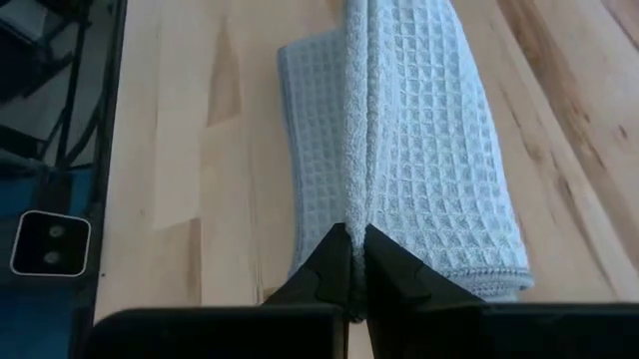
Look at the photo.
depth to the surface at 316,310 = 0.03 m
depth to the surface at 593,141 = 0.15 m
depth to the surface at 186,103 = 0.25 m
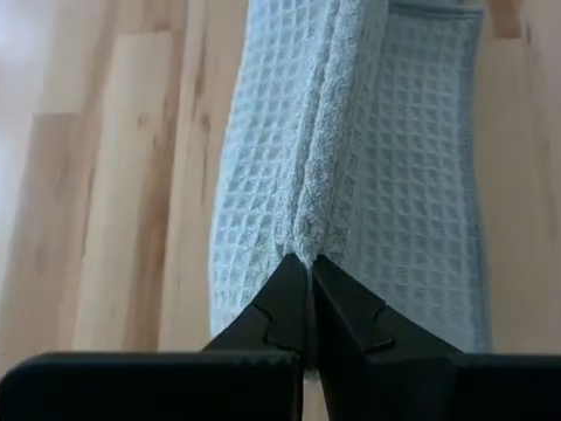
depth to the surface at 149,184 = 0.20 m
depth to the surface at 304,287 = 0.08 m
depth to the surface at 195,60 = 0.22 m
